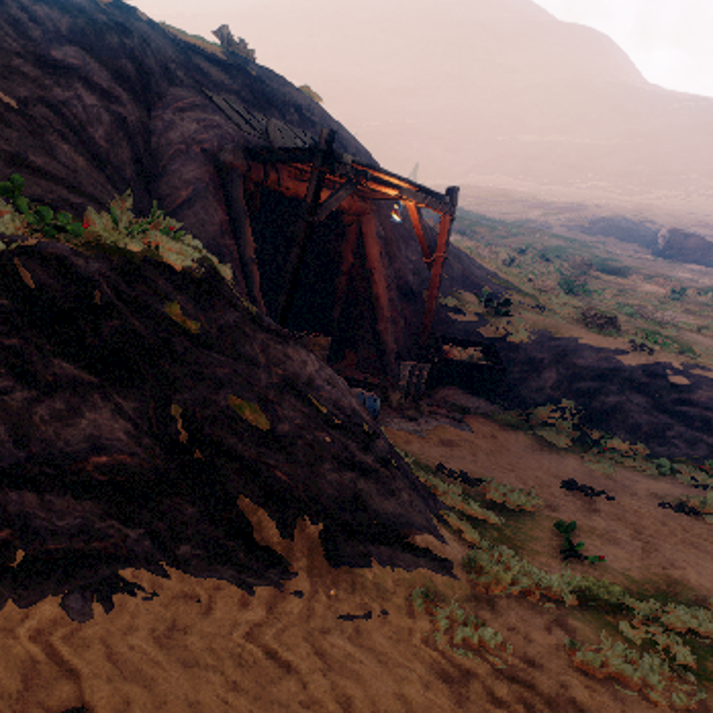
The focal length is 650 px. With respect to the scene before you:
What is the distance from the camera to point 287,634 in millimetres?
4450

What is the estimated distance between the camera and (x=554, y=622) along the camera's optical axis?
607 cm

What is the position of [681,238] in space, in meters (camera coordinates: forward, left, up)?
(57.70, -25.03, 9.12)

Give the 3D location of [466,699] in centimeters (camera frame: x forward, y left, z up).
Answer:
(451, -72, -235)

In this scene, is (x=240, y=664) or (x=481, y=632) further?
(x=481, y=632)

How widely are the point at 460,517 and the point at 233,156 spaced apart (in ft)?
29.1

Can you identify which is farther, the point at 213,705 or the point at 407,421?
the point at 407,421

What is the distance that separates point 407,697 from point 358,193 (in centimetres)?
1402

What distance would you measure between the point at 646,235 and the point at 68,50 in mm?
62452

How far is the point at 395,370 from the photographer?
16.6 m

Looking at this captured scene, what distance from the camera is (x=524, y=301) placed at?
71.2 ft

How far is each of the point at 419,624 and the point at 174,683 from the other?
6.83ft

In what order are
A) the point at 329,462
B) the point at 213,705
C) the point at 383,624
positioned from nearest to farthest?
1. the point at 213,705
2. the point at 383,624
3. the point at 329,462

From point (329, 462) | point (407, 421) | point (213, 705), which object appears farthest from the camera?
point (407, 421)

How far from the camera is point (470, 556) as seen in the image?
6373 mm

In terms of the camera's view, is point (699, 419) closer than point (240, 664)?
No

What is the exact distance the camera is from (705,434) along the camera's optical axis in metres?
15.6

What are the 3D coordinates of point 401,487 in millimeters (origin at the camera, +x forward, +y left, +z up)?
(6784, -415, -1355)

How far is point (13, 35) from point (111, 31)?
7.09 ft

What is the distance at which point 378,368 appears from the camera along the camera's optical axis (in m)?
17.1

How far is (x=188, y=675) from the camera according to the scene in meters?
3.86

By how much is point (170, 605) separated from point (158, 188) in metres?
9.78

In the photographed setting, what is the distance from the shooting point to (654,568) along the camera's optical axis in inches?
324
